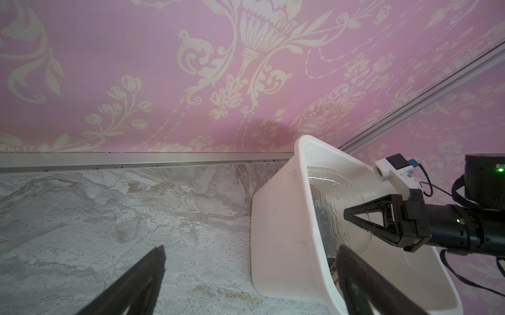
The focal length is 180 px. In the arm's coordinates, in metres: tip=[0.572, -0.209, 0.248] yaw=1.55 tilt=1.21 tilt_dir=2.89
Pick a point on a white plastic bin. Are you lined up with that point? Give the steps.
White plastic bin: pixel (288, 258)
Going straight down, the gripper lands at: (166, 286)
Offset right in the image ≈ 0.124 m
Offset up in the image ≈ 0.026 m
Image right, in the arm's axes = (cos(yaw), sin(yaw)) = (cos(1.55), sin(1.55)) = (0.021, 1.000)
Image up, in the arm's axes = (-sin(yaw), cos(yaw)) = (-1.000, 0.021)
Move = offset right × image right + offset up × image up = 0.124 × (0.021, 1.000) + 0.026 × (-1.000, 0.021) = (-0.023, 0.125) m
New position = tip + move = (0.572, -0.209) + (-0.023, 0.125) = (0.549, -0.084) m
Length of the move = √((-0.023)² + 0.125²) = 0.127 m
Lined up (within 0.02 m)? 0.127 ≥ 0.02, so no
